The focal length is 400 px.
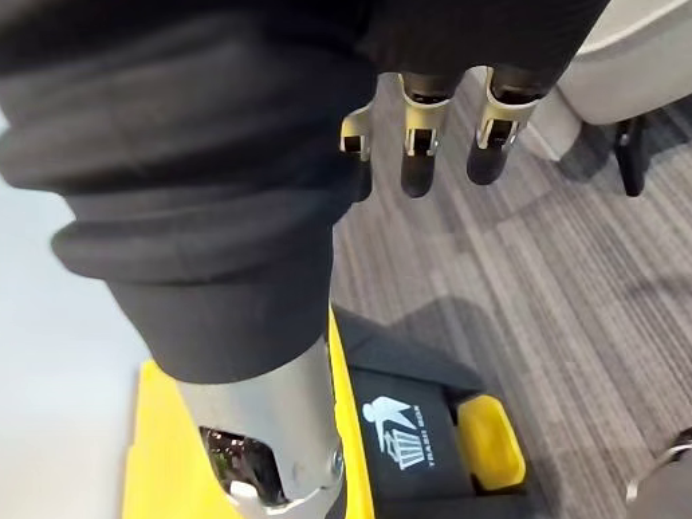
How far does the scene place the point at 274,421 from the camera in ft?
0.20

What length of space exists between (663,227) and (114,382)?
0.77m

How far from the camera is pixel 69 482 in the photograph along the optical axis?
1.490 feet

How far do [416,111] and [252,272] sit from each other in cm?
12.0

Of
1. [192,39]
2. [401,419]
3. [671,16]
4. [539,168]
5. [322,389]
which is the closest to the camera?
[192,39]

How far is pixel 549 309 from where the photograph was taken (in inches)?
23.75

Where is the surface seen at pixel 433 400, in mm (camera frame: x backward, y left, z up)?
(-521, -116, -184)

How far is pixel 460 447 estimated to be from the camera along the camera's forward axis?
0.50 m

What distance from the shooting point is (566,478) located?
1.687 ft

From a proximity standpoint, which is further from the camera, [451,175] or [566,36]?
[451,175]

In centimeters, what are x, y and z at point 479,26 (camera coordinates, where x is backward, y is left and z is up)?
(-6.5, -2.1, 3.7)

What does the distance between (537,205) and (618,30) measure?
369 mm

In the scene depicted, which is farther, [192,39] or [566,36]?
[566,36]

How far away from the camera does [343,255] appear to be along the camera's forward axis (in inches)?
37.03

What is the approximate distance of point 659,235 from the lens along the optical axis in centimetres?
54.0

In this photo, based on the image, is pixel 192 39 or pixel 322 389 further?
pixel 322 389

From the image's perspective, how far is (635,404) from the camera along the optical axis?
0.49 m

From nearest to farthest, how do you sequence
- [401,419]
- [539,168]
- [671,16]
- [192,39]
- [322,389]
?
[192,39], [322,389], [671,16], [401,419], [539,168]

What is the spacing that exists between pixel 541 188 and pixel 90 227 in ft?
2.41

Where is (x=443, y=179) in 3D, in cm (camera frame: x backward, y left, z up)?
(-82.2, -19.9, 16.4)

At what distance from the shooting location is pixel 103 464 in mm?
489

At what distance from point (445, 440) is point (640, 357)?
27.7 centimetres

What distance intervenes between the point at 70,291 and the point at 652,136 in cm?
86.4
